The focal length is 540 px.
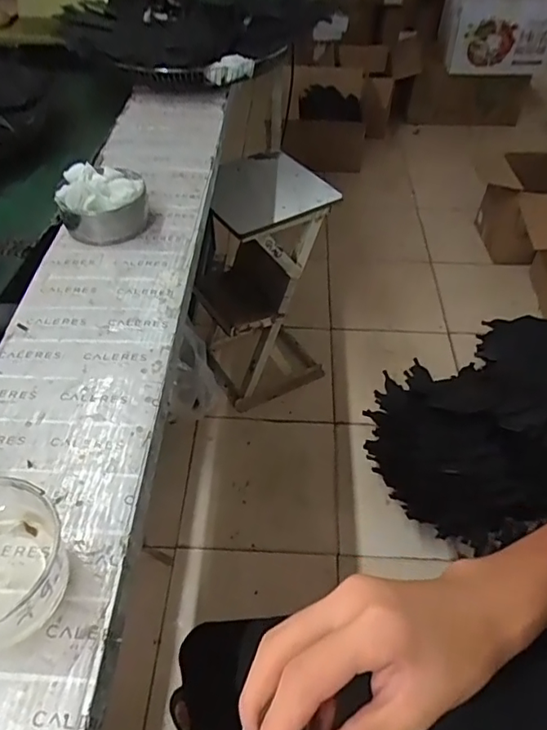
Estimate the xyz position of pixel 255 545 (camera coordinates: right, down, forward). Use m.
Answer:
(-0.044, 0.451, 1.361)

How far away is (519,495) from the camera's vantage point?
1307 mm

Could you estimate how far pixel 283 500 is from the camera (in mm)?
1432

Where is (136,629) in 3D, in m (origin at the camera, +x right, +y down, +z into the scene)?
(-0.304, 0.588, 1.210)

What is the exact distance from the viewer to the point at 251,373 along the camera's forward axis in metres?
1.685

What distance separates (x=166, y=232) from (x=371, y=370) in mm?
1084

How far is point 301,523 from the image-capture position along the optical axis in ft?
4.562

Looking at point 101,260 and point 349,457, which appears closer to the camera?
point 101,260

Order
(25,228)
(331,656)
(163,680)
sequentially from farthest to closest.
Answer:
1. (163,680)
2. (25,228)
3. (331,656)

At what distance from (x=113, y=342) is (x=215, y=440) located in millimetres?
971

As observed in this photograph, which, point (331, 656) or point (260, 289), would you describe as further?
point (260, 289)

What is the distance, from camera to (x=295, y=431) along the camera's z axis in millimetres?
1600

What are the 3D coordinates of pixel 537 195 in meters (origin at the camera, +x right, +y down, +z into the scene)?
(0.972, -0.623, 2.000)

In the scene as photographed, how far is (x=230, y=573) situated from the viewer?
1.304 metres

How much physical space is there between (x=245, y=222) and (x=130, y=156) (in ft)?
1.218

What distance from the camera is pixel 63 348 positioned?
62.5 cm

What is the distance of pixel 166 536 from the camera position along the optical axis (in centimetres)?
137.6

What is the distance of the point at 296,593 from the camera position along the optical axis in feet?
4.091

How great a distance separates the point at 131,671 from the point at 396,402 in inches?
36.66

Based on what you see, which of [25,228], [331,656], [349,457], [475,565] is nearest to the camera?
[331,656]

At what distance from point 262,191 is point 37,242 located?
685 millimetres

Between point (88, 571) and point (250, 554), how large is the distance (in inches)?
37.30

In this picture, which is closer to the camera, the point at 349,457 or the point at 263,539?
the point at 263,539
